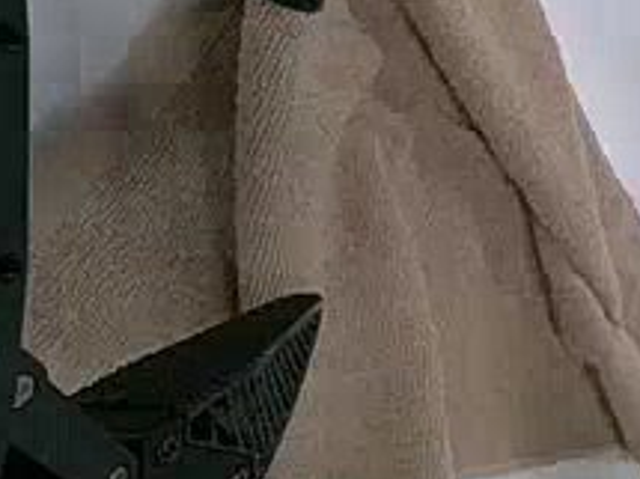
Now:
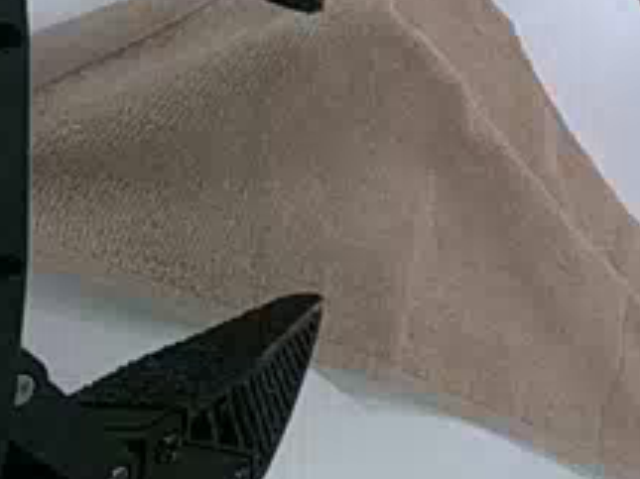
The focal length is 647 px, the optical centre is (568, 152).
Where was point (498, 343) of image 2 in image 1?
[478, 225]
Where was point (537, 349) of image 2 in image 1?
[518, 243]
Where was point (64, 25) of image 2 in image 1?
out of view
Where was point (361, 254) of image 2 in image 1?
[351, 77]
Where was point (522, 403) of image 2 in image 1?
[485, 295]
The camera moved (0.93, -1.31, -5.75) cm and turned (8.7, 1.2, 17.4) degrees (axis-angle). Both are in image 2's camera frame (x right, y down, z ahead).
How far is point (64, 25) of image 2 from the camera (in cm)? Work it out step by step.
Match in image 1: out of view, so can't triangulate
Depth ≈ 23.3 cm
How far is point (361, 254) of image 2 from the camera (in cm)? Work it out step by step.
Match in image 1: (351, 77)
Lens distortion: small
Without the rotation = (351, 77) rotated by (-8.7, -1.2, -17.4) degrees = (338, 245)
Disparity in x = 338 - 361 = -23 px
Pixels from centre = 338 - 568 = -230 px
Depth = (focal length * move right - pixels from centre * move ahead) / disparity = (647 * 0.93 - (-230) * (-5.75)) / (-23) = (601.71 - 1322.5) / (-23) = -720.79 / (-23) = 31.3 cm
